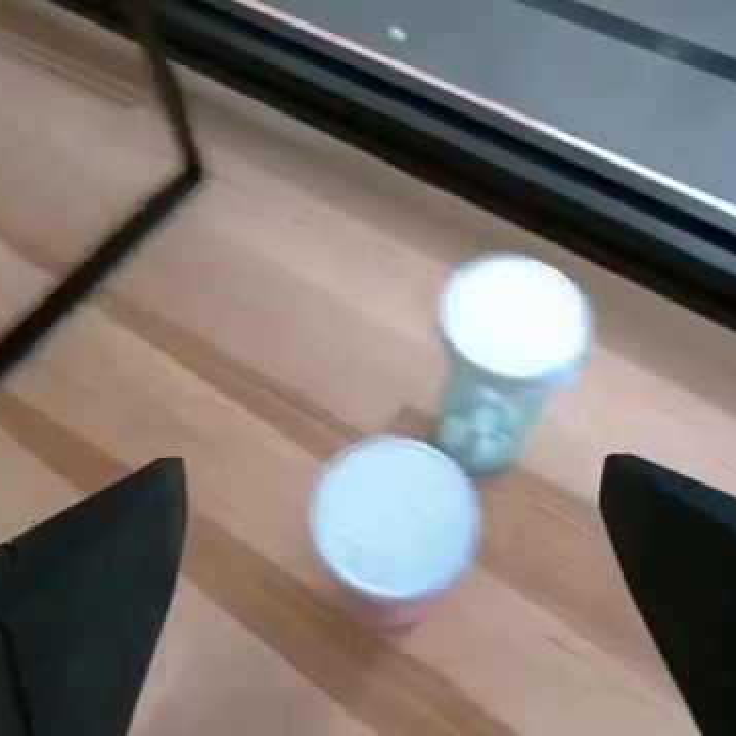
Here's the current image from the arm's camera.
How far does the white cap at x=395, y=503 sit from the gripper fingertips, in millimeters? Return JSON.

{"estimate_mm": 5}

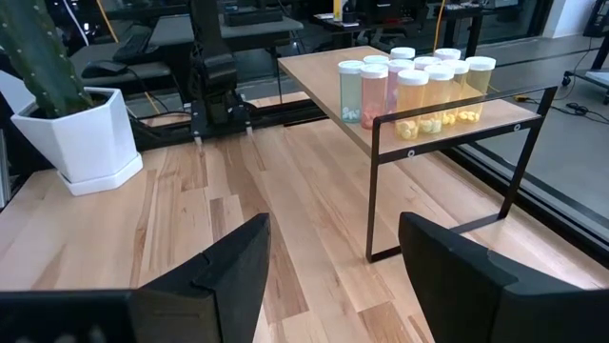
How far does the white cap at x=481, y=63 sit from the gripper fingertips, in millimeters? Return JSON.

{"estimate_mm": 264}

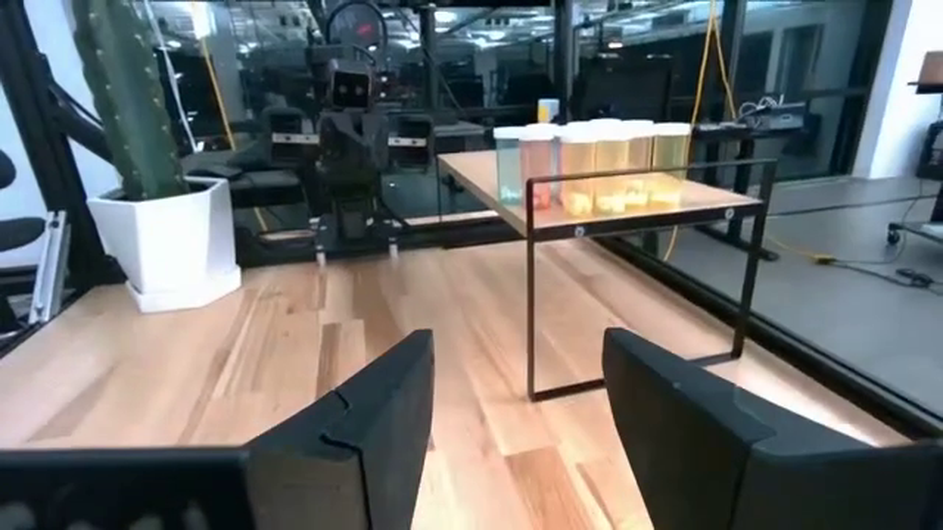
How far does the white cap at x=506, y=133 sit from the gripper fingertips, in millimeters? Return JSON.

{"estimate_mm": 304}

